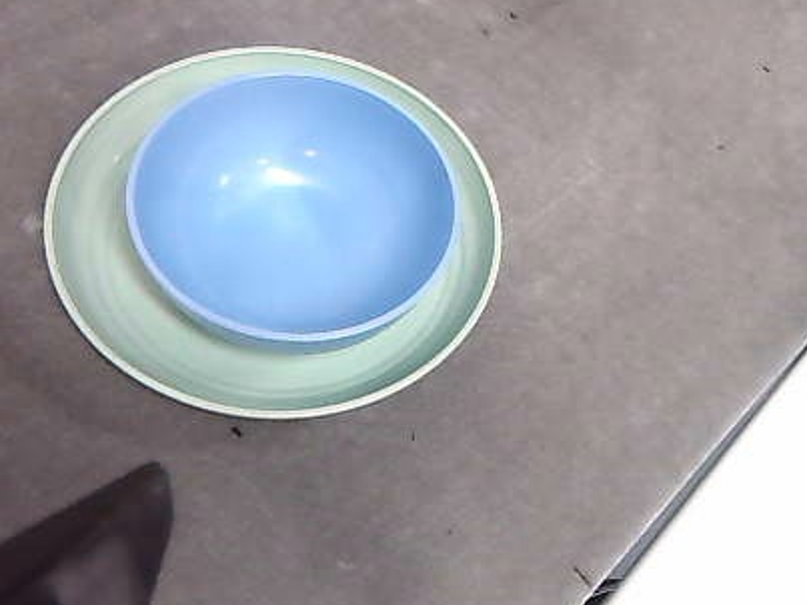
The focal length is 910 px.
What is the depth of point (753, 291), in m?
0.483
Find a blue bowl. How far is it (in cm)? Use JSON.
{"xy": [293, 203], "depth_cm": 44.0}
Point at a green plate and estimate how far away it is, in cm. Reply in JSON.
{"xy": [111, 299], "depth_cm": 38.8}
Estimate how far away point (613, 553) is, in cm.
39.2
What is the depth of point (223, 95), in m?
0.421
